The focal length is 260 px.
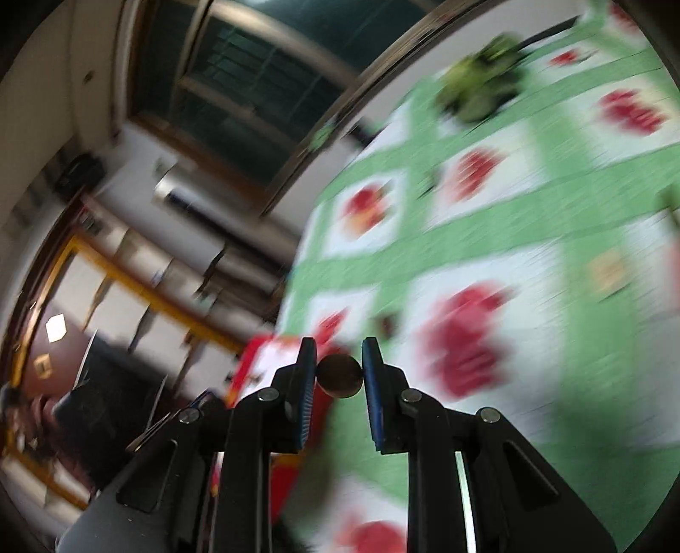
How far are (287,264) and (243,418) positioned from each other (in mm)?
1994

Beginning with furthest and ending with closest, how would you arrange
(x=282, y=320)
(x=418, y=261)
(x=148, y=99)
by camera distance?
(x=148, y=99), (x=282, y=320), (x=418, y=261)

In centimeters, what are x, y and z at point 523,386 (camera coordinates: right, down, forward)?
(10.8, 6.1, 11.3)

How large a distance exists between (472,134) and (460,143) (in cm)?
2.5

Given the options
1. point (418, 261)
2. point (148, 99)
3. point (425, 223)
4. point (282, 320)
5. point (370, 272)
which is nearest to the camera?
point (418, 261)

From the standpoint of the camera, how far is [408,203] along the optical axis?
342 mm

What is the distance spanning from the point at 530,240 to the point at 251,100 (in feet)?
6.343

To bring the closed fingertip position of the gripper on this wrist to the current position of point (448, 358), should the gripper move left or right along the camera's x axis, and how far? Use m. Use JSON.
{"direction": "right", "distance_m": 0.079}

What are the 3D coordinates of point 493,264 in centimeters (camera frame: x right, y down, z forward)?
(12.1, -1.2, 17.8)

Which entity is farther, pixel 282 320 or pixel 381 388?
pixel 282 320

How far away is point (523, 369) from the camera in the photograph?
0.119m

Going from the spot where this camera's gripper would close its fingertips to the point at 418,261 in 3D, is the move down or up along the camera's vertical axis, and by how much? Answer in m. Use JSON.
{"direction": "up", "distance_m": 0.056}

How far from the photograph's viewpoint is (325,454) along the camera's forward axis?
0.690ft

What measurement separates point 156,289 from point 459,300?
83.50 inches

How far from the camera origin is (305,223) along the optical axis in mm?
2088

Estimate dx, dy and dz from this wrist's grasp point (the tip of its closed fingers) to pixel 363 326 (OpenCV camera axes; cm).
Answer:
(2.7, 1.4, 15.5)

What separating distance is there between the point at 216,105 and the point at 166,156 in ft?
2.413

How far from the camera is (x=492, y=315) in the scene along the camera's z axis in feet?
0.520

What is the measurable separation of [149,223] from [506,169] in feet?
7.792

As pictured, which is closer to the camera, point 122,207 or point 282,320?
point 282,320

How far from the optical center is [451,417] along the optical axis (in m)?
0.069

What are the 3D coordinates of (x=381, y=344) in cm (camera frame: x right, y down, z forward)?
(4.2, 6.1, 24.3)

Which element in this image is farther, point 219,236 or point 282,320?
point 219,236

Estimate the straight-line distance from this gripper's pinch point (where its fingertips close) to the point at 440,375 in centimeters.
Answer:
8.9

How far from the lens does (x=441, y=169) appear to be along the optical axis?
0.314 m

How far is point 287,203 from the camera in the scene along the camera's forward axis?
195.3 cm

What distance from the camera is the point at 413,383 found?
18.5 centimetres
